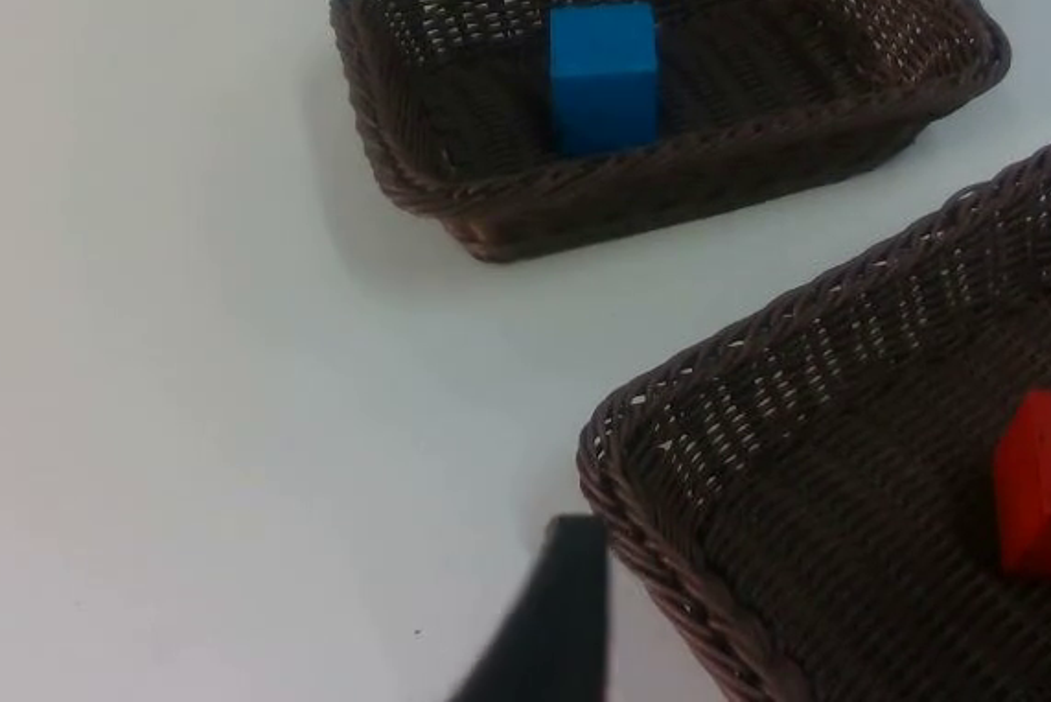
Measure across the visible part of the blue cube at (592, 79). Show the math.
Physical span: about 5.0 cm
Edges: (551, 82), (660, 76)
Span in the image = sqrt((660 - 551)^2 + (82 - 76)^2) = 109 px
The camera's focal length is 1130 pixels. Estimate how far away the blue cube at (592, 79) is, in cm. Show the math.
Distance = focal length * physical span / span in the image = 1130 * 5.0 / 109 = 51.8 cm
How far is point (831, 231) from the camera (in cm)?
53.7
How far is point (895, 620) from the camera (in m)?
0.403
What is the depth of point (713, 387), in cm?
41.9
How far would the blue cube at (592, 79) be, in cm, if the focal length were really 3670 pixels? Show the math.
Distance = focal length * physical span / span in the image = 3670 * 5.0 / 109 = 168.3 cm
